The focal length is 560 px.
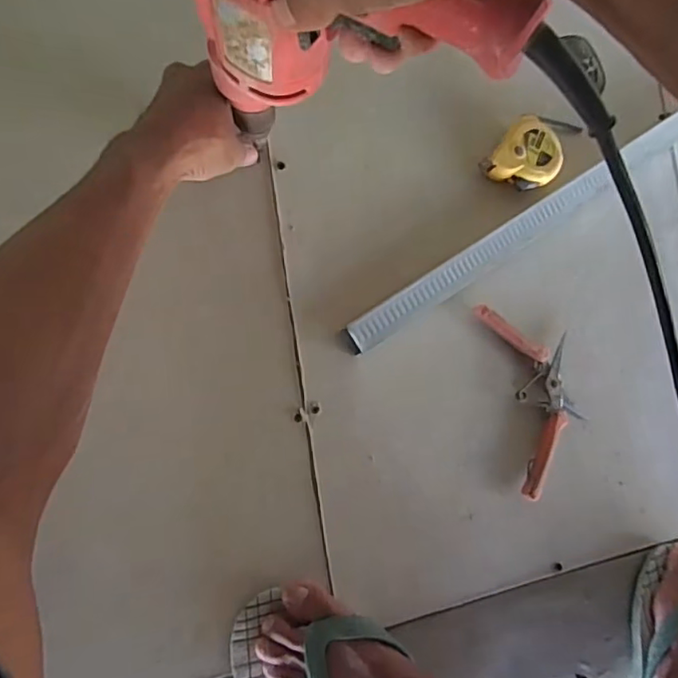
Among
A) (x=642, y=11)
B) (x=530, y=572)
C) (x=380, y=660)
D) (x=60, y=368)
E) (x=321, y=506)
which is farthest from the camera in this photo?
(x=530, y=572)

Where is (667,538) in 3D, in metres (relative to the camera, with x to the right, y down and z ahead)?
(0.348, 0.211, 0.589)

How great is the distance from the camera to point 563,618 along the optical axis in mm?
550

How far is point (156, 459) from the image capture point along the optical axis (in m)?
0.453

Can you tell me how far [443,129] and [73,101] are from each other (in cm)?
35.2

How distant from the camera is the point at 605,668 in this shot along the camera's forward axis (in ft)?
1.809

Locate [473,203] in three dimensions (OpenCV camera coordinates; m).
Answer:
(0.137, -0.138, 0.567)

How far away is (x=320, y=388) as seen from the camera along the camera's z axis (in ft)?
1.626

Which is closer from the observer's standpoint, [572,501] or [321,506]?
[321,506]

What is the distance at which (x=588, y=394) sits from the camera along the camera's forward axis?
59.5 centimetres

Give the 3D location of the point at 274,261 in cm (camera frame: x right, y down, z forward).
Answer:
(-5.8, -7.0, 49.9)

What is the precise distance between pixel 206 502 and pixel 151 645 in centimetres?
11.3

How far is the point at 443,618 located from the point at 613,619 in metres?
0.189

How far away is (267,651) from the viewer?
44.0 centimetres

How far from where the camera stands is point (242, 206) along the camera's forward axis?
49.5 centimetres

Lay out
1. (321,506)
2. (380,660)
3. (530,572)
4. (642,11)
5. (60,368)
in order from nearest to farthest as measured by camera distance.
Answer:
1. (642,11)
2. (60,368)
3. (380,660)
4. (321,506)
5. (530,572)

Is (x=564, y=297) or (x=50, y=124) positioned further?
(x=564, y=297)

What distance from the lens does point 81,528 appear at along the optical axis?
41.7cm

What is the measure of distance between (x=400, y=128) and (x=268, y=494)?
37.4 cm

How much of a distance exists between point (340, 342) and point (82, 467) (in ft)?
0.761

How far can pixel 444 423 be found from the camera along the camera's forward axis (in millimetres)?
532

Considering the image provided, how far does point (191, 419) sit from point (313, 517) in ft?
0.444

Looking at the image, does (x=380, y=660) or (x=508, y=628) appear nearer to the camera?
(x=380, y=660)
